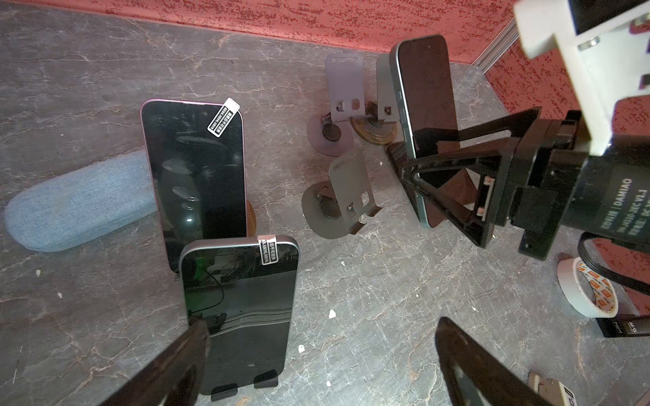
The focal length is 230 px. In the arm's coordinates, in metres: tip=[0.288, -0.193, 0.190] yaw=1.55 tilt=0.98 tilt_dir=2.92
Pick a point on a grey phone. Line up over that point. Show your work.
Grey phone: at (242, 298)
Spot straight below the gripper: (283, 332)
Error right in the image ≈ -0.034 m
Error up in the image ≈ 0.019 m
Image right, in the arm's axes = (cos(yaw), sin(yaw)) = (cos(1.55), sin(1.55)) = (0.021, 1.000)
Image up, in the arm's axes = (-sin(yaw), cos(yaw)) = (-1.000, 0.021)
Move = error right * image right + error up * image up = -0.034 * (0.021, 1.000) + 0.019 * (-1.000, 0.021) = (-0.020, -0.034) m
Goal = tip + move = (0.288, -0.193) + (-0.020, -0.034) = (0.268, -0.227) m
Length of the move = sqrt((-0.020)^2 + (-0.034)^2) = 0.039 m
Lined up before moving (within 0.02 m)? 0.039 >= 0.02, so no
